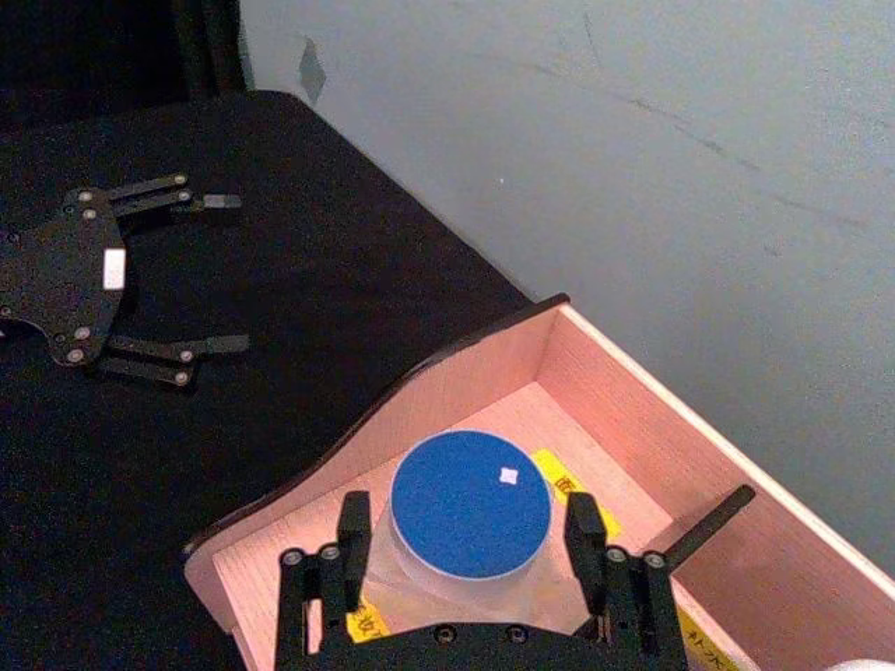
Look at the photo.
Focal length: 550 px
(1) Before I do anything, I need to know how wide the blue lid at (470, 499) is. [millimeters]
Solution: 50 mm
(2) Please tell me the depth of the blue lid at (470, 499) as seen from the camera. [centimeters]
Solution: 17.7 cm
